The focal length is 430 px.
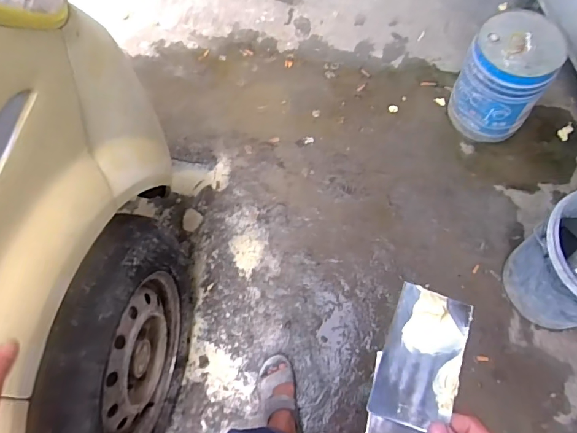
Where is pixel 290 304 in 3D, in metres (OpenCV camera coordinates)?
(0.010, 0.270, 1.344)

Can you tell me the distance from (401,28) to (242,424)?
1.566 m

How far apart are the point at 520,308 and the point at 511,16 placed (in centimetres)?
94.3

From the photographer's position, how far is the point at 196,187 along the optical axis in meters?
1.541

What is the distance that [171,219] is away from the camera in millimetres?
1487

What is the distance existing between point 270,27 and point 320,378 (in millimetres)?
1390

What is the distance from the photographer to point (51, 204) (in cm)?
62.4

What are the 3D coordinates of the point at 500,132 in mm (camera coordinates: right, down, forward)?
(738, -292, 1448)

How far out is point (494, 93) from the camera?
1.324m

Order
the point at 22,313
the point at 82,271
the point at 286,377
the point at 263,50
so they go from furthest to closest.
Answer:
1. the point at 263,50
2. the point at 286,377
3. the point at 82,271
4. the point at 22,313

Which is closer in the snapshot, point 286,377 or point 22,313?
point 22,313

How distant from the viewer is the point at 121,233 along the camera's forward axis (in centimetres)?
85.2

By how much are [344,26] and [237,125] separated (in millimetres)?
621

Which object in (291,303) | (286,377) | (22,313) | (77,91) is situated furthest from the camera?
(291,303)

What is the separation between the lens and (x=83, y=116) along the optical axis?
0.705m

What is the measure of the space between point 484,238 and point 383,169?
41.2 centimetres

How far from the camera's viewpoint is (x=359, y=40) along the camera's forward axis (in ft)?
5.737

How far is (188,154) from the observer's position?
159.7cm

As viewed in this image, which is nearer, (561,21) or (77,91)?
(77,91)

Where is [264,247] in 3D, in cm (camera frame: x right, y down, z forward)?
(-7.6, 9.9, 142.5)

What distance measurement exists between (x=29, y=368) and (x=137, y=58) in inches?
60.32

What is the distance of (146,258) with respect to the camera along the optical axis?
916 mm

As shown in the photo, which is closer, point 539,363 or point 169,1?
point 539,363
